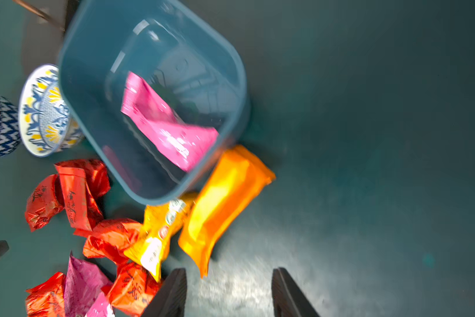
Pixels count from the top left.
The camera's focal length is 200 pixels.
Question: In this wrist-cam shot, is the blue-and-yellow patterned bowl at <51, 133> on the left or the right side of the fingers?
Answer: Left.

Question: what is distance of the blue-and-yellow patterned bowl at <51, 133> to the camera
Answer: 12.4 inches.

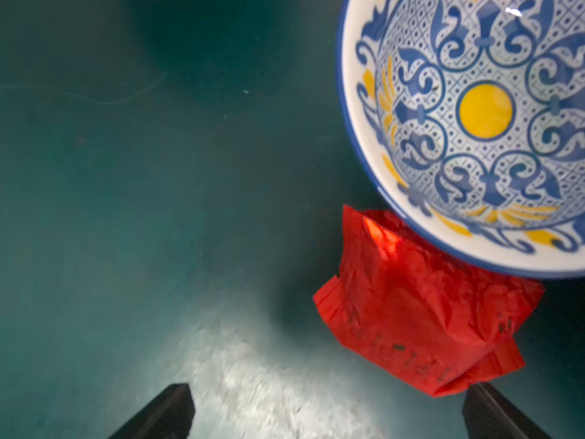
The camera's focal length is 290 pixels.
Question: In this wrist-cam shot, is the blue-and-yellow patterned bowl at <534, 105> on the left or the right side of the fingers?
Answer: Right.

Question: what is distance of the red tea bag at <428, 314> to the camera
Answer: 4.0 inches.

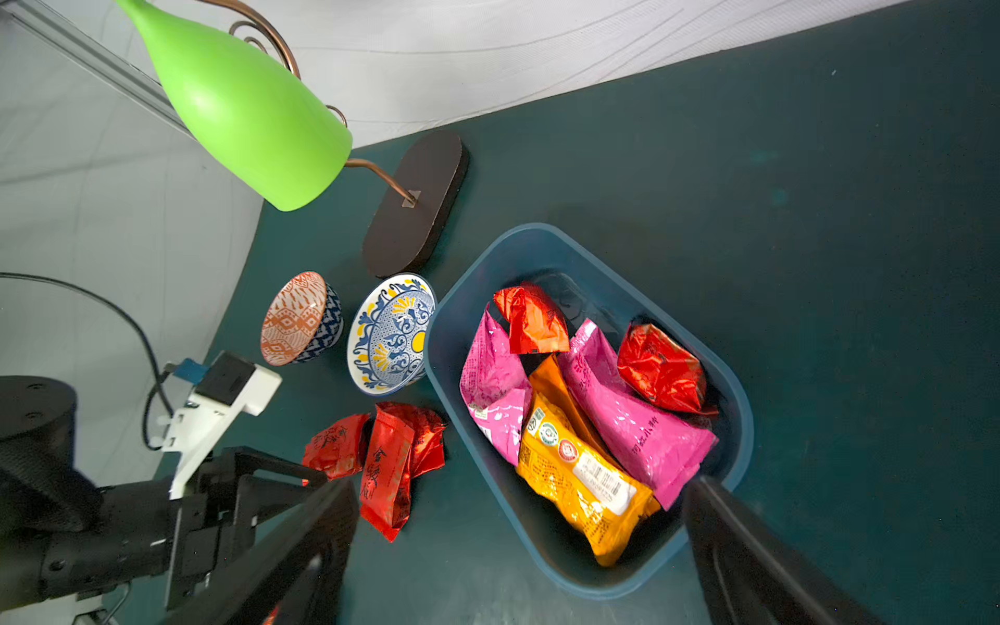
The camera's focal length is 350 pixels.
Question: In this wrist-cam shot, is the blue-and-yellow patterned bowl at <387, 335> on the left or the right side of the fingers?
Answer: Left.

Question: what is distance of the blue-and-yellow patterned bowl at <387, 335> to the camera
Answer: 16.2 inches.

